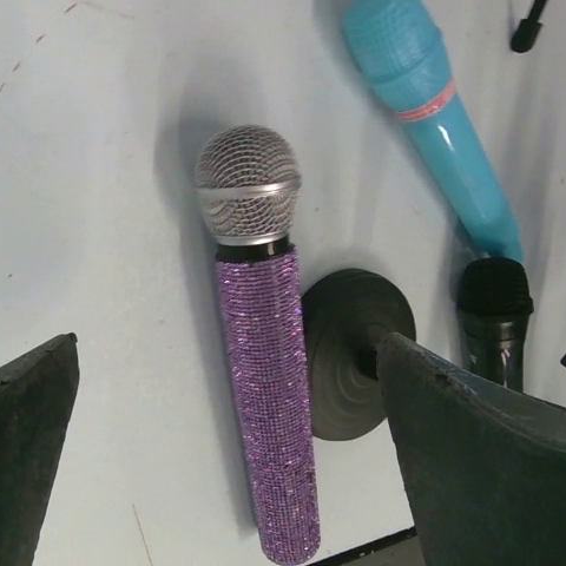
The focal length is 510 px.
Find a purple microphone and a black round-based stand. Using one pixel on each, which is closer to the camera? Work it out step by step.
Purple microphone: pixel (248, 177), depth ≈ 21.8 cm
Black round-based stand: pixel (355, 307), depth ≈ 30.4 cm
Depths: 21.8 < 30.4
Closer: purple microphone
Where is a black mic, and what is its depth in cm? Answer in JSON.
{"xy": [494, 291], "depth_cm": 35.1}
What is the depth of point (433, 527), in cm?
10.9
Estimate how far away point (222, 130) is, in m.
0.258
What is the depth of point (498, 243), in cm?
36.0
